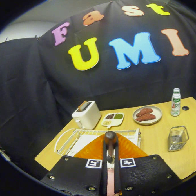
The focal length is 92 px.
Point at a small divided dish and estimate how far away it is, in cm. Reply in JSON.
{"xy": [113, 119], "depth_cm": 66.5}
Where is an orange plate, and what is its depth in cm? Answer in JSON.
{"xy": [94, 149], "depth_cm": 9.0}
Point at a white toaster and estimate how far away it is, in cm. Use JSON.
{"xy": [86, 115], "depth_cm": 59.3}
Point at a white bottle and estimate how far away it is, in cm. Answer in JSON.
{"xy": [175, 102], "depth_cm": 45.4}
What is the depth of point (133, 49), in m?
0.617
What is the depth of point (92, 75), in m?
0.794
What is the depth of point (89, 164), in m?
0.059
